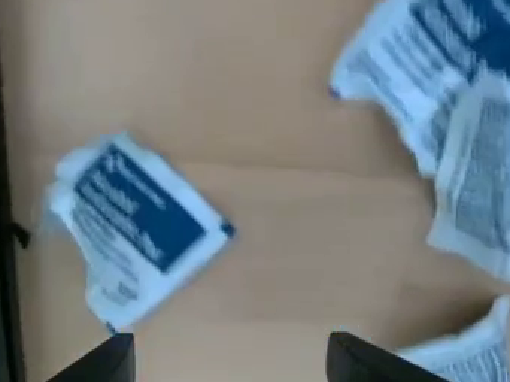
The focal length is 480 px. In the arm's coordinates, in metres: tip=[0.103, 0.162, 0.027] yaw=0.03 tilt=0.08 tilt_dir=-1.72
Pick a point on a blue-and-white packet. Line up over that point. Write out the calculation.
Blue-and-white packet: pixel (137, 227)
Where the gripper would land: (221, 280)
Gap right in the image ≈ -0.022 m
Gap up in the image ≈ 0.018 m
Image right, in the arm's axes = (cos(yaw), sin(yaw)) = (cos(0.03), sin(0.03)) = (1.000, 0.030)
Image up, in the arm's axes = (-sin(yaw), cos(yaw)) = (-0.030, 1.000)
Move = gap right × image right + gap up × image up = -0.022 × (1.000, 0.030) + 0.018 × (-0.030, 1.000) = (-0.023, 0.017) m
Goal = tip + move = (0.103, 0.162) + (-0.023, 0.017) = (0.080, 0.179) m
Length of the move = √((-0.023)² + 0.017²) = 0.029 m
Already lined up (within 0.02 m)? 0.029 ≥ 0.02, so no
